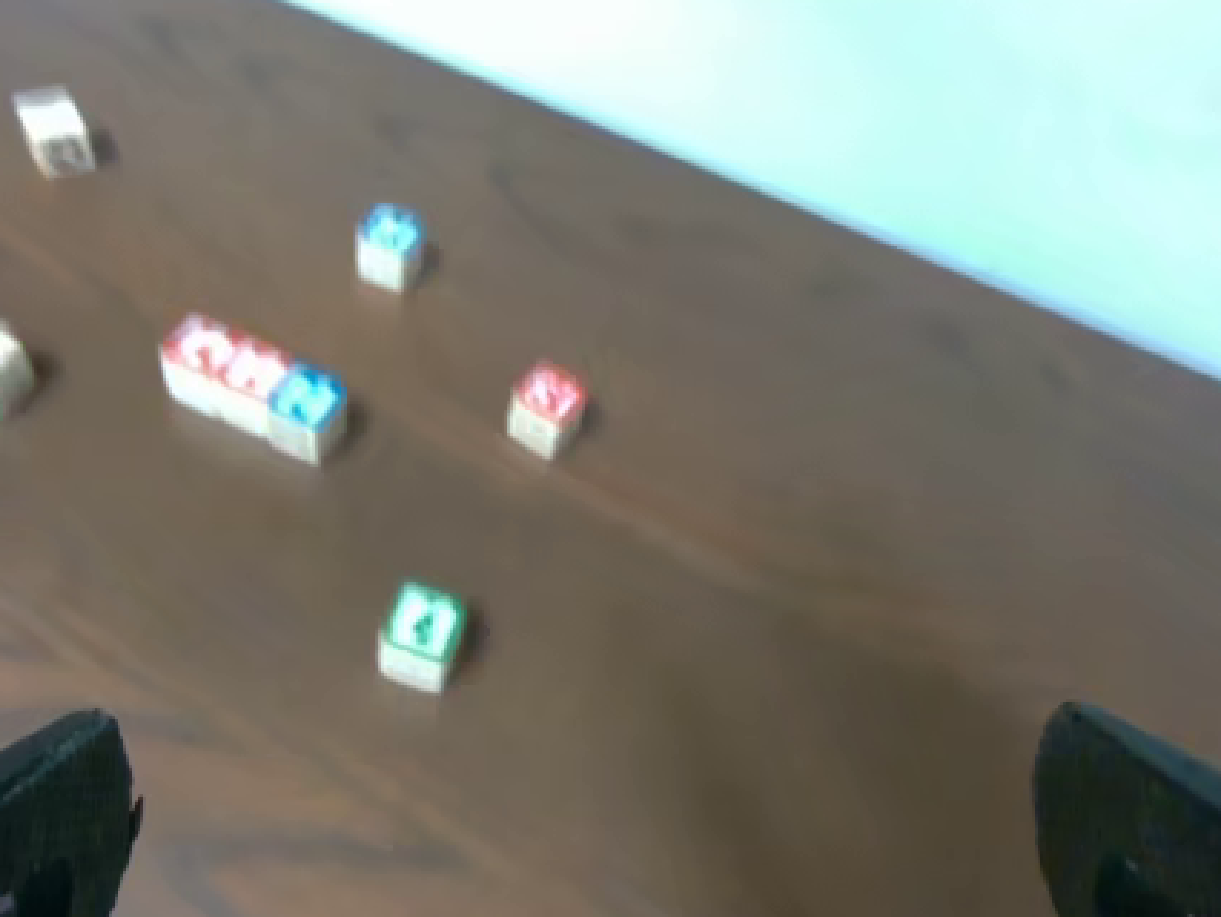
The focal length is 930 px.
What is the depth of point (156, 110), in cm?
63.4
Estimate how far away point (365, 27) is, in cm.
76.0
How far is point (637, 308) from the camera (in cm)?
60.3
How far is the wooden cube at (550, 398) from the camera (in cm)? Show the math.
Physical size ≈ 4.7 cm
Endpoints: (524, 446), (567, 371)
Apparent size = √((567 − 524)² + (446 − 371)²) = 86 px
Depth = focal length × physical size / apparent size = 930 × 4.7 / 86 = 50.8 cm
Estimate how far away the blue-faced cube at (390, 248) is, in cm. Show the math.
Physical size ≈ 4.8 cm
Endpoints: (383, 285), (399, 207)
Apparent size = √((399 − 383)² + (285 − 207)²) = 80 px
Depth = focal length × physical size / apparent size = 930 × 4.8 / 80 = 55.8 cm
